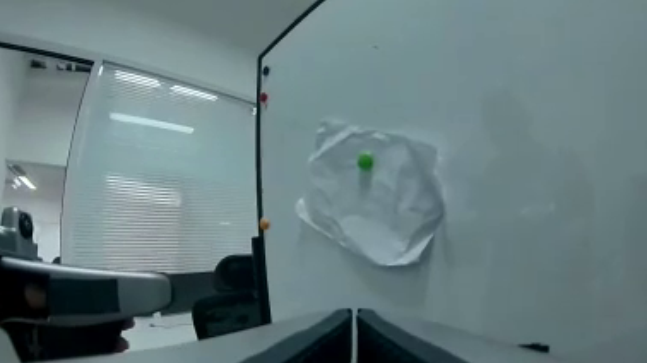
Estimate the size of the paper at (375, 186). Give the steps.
Physical size: about 21.4 cm
Edges: (354, 252), (394, 131)
Apparent size = sqrt((394 - 354)^2 + (252 - 131)^2) = 127 px
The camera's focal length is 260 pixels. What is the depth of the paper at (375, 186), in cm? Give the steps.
Distance = focal length * physical size / apparent size = 260 * 21.4 / 127 = 43.8 cm
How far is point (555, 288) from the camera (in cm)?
24.5
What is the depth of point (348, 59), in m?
0.508
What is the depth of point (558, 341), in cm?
23.0
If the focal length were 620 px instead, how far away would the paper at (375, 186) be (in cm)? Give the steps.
Distance = focal length * physical size / apparent size = 620 * 21.4 / 127 = 104.5 cm
